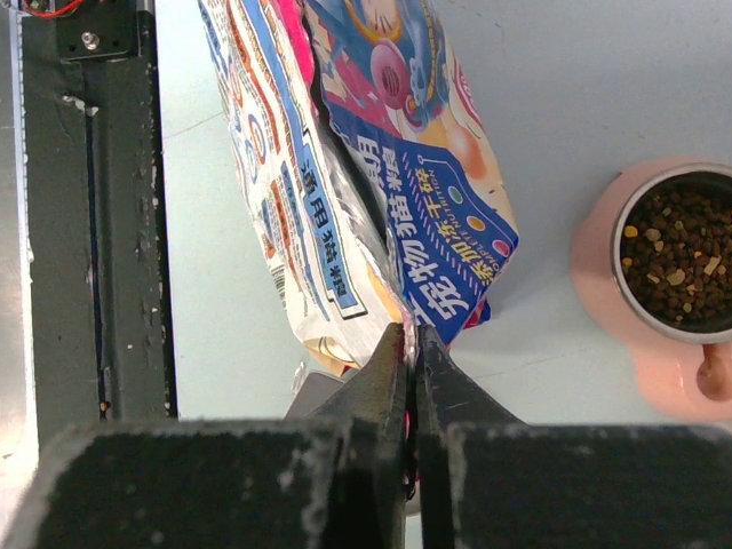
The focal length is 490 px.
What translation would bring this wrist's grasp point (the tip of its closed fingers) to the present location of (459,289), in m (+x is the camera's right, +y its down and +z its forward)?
(0.029, -0.011, 0.074)

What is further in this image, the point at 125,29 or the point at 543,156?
the point at 125,29

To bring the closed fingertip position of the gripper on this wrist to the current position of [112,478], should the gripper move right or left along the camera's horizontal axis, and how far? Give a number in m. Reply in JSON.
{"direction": "left", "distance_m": 0.031}

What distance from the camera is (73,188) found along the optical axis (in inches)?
18.24

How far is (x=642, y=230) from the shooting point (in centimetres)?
36.3

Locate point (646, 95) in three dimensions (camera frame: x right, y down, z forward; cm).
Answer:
(23.9, -15.3, 39.7)

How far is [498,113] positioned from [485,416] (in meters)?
0.38

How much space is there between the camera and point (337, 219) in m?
0.16

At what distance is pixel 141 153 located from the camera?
458 mm

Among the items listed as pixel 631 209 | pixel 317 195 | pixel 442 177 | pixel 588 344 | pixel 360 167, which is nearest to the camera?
pixel 360 167

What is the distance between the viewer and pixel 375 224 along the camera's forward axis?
4.83 inches

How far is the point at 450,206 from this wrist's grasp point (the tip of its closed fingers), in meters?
0.12

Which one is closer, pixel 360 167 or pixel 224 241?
pixel 360 167

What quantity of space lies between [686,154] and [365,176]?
15.25 inches

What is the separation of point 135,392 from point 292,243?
0.30 m

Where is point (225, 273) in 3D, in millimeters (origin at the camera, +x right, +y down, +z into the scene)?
(-121, 0, 444)

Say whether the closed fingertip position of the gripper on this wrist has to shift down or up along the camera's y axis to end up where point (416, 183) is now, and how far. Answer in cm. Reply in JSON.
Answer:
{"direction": "up", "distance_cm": 6.2}

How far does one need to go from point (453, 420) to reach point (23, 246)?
50.6 centimetres

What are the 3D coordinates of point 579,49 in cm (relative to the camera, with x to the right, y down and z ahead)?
(18.4, -19.4, 40.7)

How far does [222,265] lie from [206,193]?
6.6cm

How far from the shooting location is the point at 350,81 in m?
0.17

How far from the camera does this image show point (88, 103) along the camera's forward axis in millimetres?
466

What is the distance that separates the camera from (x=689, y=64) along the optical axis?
392 millimetres

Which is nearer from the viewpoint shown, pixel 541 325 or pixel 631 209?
pixel 631 209

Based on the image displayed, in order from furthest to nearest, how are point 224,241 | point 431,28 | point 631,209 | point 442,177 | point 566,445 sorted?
point 224,241
point 631,209
point 431,28
point 442,177
point 566,445

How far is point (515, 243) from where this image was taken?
0.27m

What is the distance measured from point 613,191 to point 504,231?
15.6 centimetres
